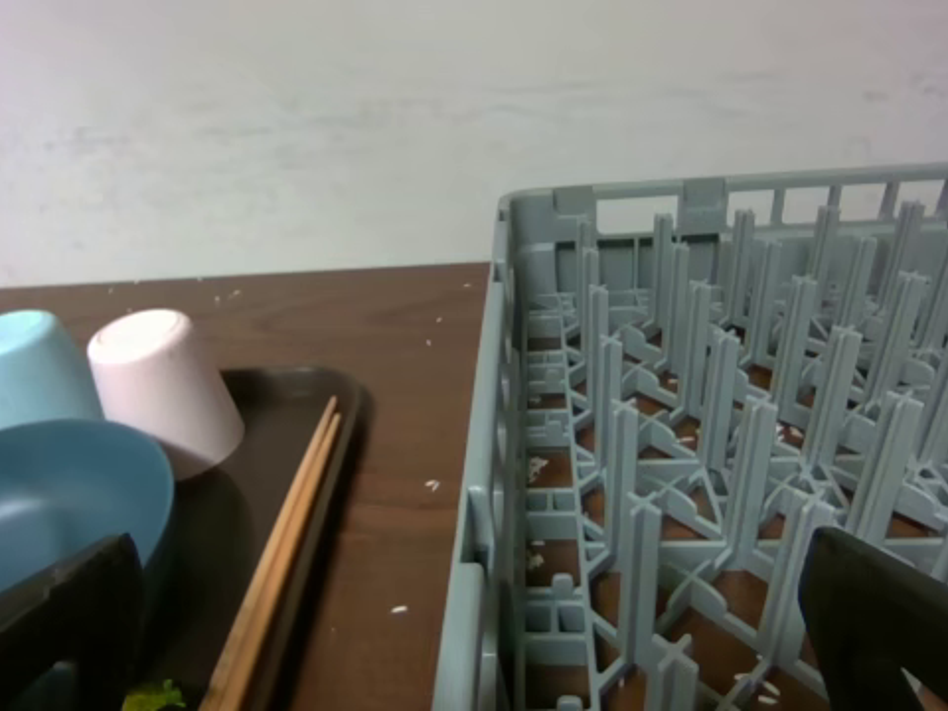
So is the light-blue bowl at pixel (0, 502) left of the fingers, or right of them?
left
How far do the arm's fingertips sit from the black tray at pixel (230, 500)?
29.9cm
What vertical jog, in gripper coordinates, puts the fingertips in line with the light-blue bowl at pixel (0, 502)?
15.0cm down
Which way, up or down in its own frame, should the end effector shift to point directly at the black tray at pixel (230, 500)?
down
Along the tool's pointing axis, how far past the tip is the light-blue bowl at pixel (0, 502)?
21.2cm
